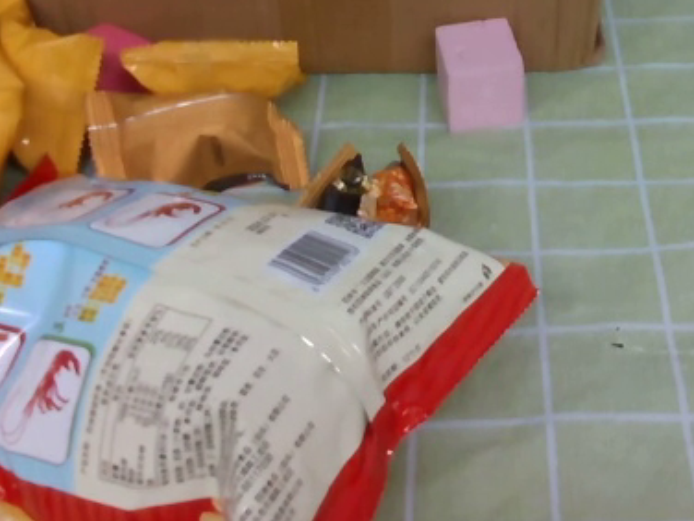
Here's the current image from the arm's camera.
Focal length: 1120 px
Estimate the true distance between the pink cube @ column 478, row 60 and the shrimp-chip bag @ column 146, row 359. approx 215 mm
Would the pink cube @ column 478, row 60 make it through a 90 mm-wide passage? yes
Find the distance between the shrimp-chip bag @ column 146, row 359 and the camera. Depth: 352 mm.
